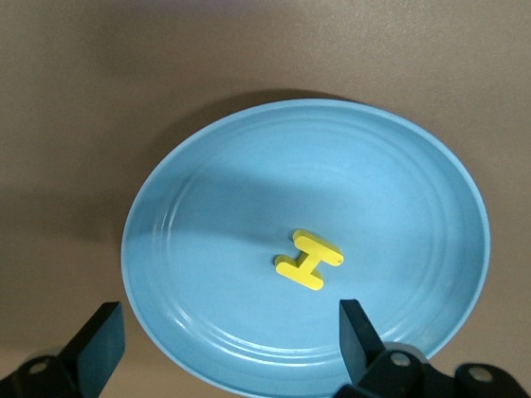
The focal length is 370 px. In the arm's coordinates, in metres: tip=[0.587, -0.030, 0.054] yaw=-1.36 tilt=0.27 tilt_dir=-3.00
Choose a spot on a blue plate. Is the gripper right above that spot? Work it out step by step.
Blue plate: at (236, 209)
Where the gripper would land: (238, 241)
Gap right in the image ≈ -0.001 m
Gap up in the image ≈ 0.021 m
Image right, in the arm's axes = (cos(yaw), sin(yaw)) = (cos(-1.36), sin(-1.36)) = (0.209, -0.978)
Image up, in the arm's axes = (-sin(yaw), cos(yaw)) = (0.978, 0.209)
Move = gap right × image right + gap up × image up = -0.001 × (0.209, -0.978) + 0.021 × (0.978, 0.209) = (0.020, 0.005) m
New position = tip + move = (0.587, -0.030) + (0.020, 0.005) = (0.607, -0.025) m
Distance to move = √(0.020² + 0.005²) = 0.021 m
Lined up (within 0.02 m)? 0.021 ≥ 0.02, so no
